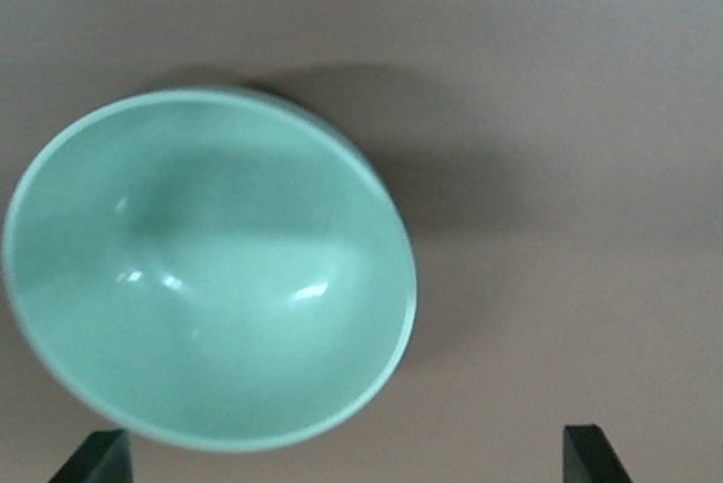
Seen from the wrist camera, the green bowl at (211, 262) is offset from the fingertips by 6 centimetres to the left.
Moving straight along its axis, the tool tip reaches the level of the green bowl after 13 centimetres.
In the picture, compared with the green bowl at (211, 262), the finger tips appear lower.
